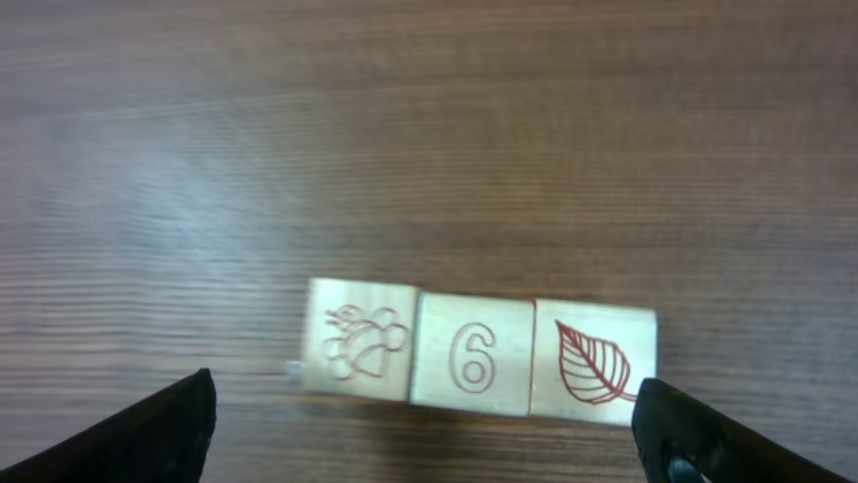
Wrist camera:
<question>From this vantage point, how far off is the bee cube @ x=358, y=326 in millimetres? A rough figure will do. Just the number.</question>
<answer>116</answer>
<question>Teleop here, how wide is the bee cube @ x=358, y=326 so I can set the jaws in millimetres? A rough figure will do. Just the number.</question>
<answer>29</answer>
